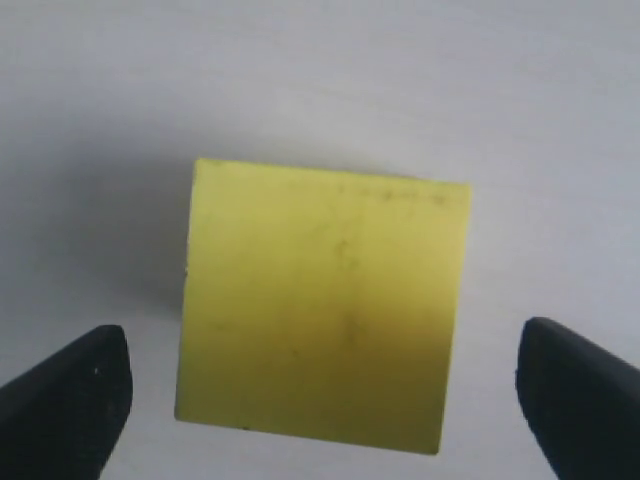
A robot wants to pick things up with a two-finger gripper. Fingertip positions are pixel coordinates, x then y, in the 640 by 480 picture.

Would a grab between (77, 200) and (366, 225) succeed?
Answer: No

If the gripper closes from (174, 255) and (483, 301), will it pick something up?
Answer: Yes

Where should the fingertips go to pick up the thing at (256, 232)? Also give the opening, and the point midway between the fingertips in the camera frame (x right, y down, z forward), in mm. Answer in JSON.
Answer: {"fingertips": [[181, 264], [478, 295]], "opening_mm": 84, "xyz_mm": [2, 16, 140]}

